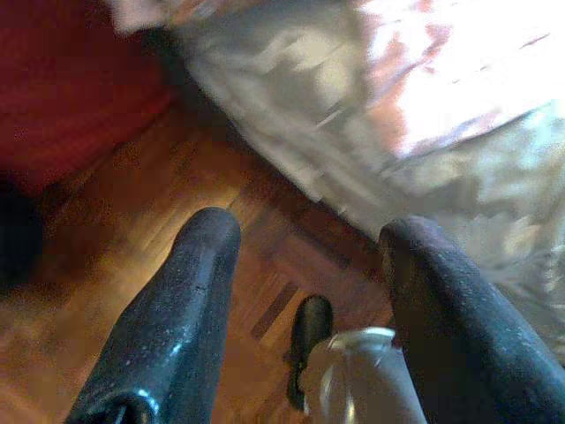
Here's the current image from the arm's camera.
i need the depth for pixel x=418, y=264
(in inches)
~3.1 inches
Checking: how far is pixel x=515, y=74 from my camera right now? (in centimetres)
~26.5 centimetres
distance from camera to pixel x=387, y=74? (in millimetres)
~274 millimetres
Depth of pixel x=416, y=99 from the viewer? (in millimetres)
~273 millimetres
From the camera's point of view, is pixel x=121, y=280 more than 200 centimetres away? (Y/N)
N
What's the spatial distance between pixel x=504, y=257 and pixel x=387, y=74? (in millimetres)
~212 millimetres
